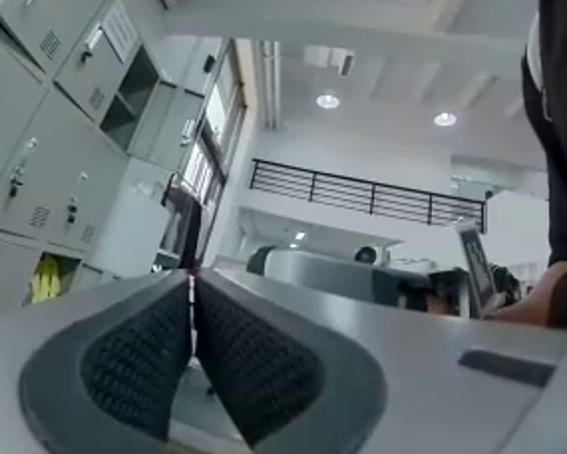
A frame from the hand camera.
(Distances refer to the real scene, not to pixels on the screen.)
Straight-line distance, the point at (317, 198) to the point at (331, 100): 2.05 m.
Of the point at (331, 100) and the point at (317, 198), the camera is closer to the point at (331, 100).
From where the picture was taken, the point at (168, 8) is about 1.74 m away.
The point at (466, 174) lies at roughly 6.39 m from the camera.
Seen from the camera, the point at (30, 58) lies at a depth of 0.51 m.
